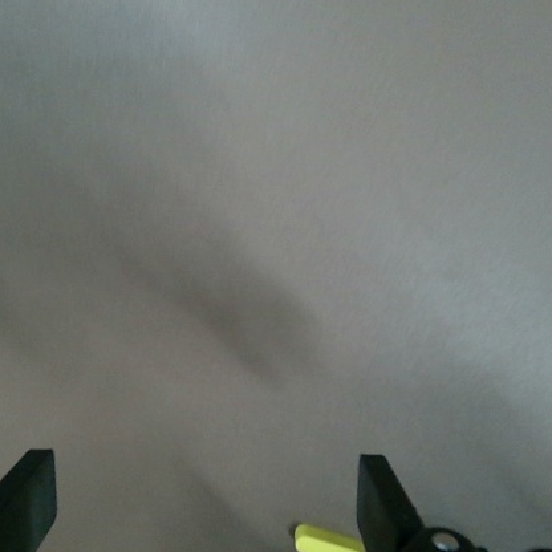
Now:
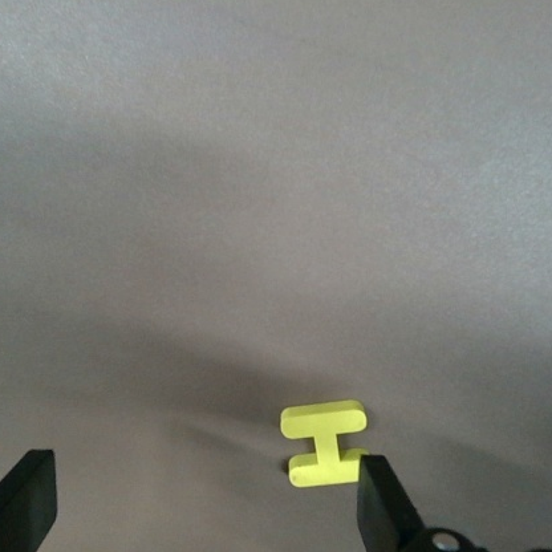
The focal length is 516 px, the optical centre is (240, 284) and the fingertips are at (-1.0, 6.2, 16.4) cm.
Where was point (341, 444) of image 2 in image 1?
out of view
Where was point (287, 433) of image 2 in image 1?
[298, 547]
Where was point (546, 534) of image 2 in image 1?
out of view
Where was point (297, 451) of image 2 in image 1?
out of view
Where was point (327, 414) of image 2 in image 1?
[333, 545]
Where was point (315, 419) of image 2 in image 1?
[322, 545]
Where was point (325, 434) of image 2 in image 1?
out of view
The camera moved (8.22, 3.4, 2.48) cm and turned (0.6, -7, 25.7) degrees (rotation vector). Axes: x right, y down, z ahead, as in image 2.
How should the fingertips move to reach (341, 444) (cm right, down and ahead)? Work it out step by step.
Same point in image 1: out of view, so can't triangulate
Depth by eye ≈ 19.8 cm
Right of the camera = (x − centre x) × depth ÷ focal length = (341 − 240) × 19.8 ÷ 516 = 3.9 cm
Down from the camera = (y − centre y) × depth ÷ focal length = (444 − 284) × 19.8 ÷ 516 = 6.1 cm
Offset = (right, down, depth) − fingertips = (3.9, 6.1, 19.8) − (-1.0, 6.2, 16.4) = (4.9, -0.1, 3.4) cm
Between the fingers? no
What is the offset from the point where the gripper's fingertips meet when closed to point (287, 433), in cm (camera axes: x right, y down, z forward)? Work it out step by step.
Same point in image 1: (298, 547)
Lens distortion: small
Without the rotation = (298, 547) rotated by (-0.6, 7, -25.7) degrees = (477, 495)
Shift in x = 477 − 287 = 190 px
Pixels from centre = 477 − 240 = 237 px
Depth = (focal length × move right − pixels from centre × move ahead) ÷ shift = (516 × 8.22 − 237 × 2.48) ÷ 190 = (4241.52 − 587.76) ÷ 190 = 3653.76 ÷ 190 = 19.2 cm
Right of the camera = (x − centre x) × depth ÷ focal length = (287 − 240) × 19.2 ÷ 516 = 1.7 cm
Down from the camera = (y − centre y) × depth ÷ focal length = (433 − 284) × 19.2 ÷ 516 = 5.5 cm
Offset = (right, down, depth) − fingertips = (1.7, 5.5, 19.2) − (-1.0, 6.2, 16.4) = (2.7, -0.7, 2.8) cm
Between the fingers? no
